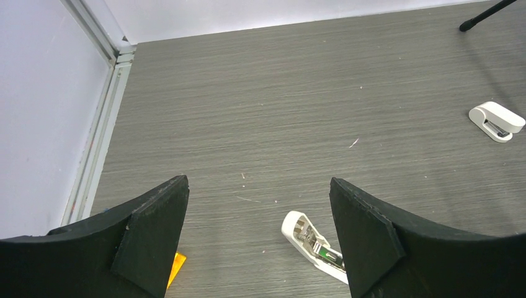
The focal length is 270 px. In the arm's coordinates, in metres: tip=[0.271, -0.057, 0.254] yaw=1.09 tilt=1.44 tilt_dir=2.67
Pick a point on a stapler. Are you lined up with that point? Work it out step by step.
Stapler: pixel (499, 122)
Where the gripper would land if lowered straight down: (277, 262)
Error right in the picture: about 0.338 m
Error up in the picture: about 0.180 m
Picture right, in the arm's axes = (cos(yaw), sin(yaw)) = (cos(1.09), sin(1.09)) = (0.462, 0.887)
Picture up, in the arm's axes = (-sin(yaw), cos(yaw)) = (-0.887, 0.462)
Move = error right * picture right + error up * picture up = 0.338 * (0.462, 0.887) + 0.180 * (-0.887, 0.462) = (-0.004, 0.383) m
Target = tip + move = (0.271, -0.057) + (-0.004, 0.383) = (0.267, 0.326) m
Distance to move = sqrt((-0.004)^2 + 0.383^2) = 0.383 m
Lined up (within 0.02 m)? 0.383 >= 0.02, so no
